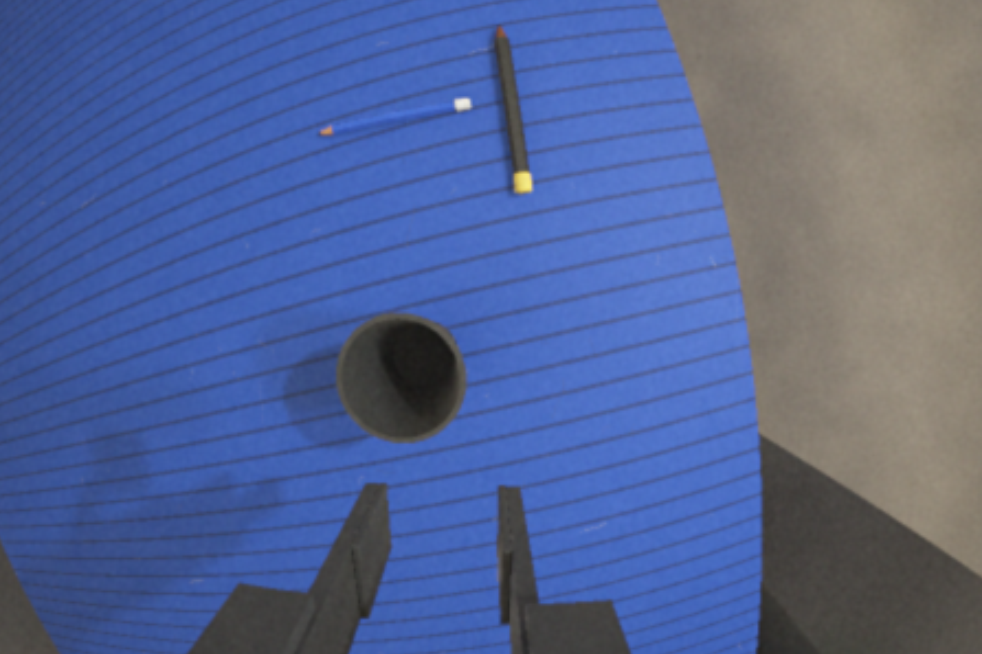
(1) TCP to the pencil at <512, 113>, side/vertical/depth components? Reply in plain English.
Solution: Roughly 0.029m right, 0.165m up and 0.191m forward.
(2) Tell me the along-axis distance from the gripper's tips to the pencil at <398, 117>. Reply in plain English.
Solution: 0.196m ahead.
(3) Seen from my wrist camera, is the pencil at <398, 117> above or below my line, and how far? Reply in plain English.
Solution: 0.165m up relative to the gripper axis.
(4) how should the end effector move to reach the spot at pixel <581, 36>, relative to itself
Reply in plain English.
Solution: That's 0.078m right, 0.230m up and 0.202m forward.
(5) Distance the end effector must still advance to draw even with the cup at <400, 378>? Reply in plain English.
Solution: 0.189m more.
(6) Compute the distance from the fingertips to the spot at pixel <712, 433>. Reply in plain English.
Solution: About 0.264m.
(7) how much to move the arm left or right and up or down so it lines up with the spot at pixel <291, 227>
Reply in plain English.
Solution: The move is 0.120m left and 0.095m up.
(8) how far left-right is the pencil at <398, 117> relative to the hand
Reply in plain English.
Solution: Approximately 0.044m left.
